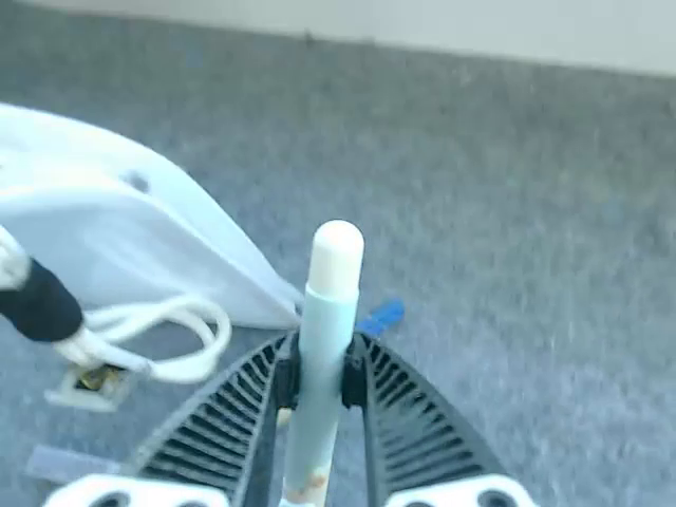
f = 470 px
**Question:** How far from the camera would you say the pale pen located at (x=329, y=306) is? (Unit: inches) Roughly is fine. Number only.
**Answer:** 5

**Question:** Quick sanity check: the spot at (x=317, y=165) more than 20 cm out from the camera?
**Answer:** yes

